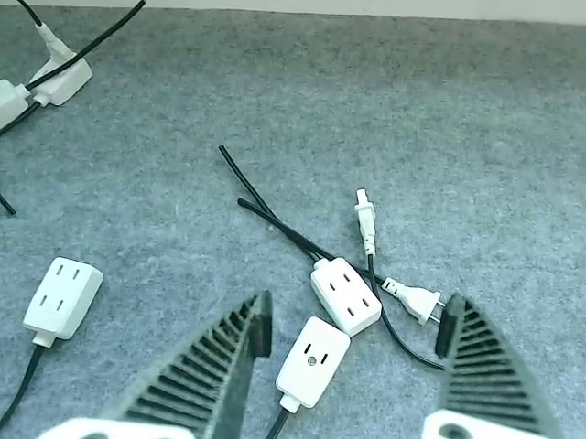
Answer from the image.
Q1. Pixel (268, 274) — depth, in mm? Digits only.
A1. 292

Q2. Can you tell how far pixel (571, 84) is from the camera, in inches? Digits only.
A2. 15.9

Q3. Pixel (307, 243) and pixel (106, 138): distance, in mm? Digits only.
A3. 188

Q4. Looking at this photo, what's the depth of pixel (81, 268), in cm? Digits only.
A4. 26.9

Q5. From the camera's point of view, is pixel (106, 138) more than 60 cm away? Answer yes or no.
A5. No.

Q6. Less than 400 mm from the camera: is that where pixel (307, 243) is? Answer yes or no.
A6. Yes.

